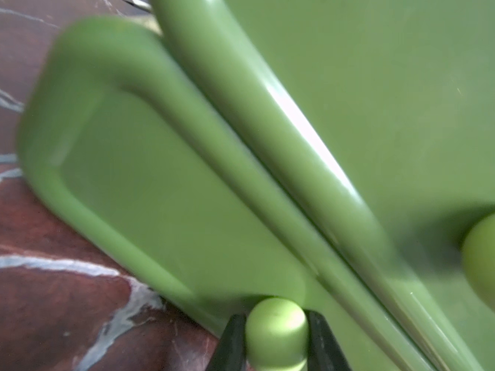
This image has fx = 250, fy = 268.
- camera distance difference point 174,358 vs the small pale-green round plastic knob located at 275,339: 23 mm
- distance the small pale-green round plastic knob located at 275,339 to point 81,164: 76 mm
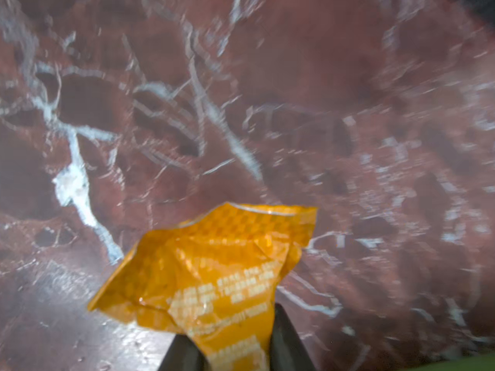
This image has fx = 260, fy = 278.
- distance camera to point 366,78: 192 mm
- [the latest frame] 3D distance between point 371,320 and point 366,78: 161 mm
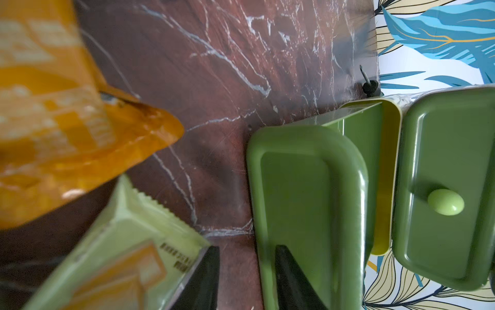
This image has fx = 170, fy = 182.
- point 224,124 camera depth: 110 mm
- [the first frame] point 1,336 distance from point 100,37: 79 mm
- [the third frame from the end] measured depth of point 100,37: 56 mm
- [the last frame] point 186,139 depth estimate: 92 mm
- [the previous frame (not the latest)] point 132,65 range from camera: 168 mm
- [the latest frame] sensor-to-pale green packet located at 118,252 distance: 58 mm
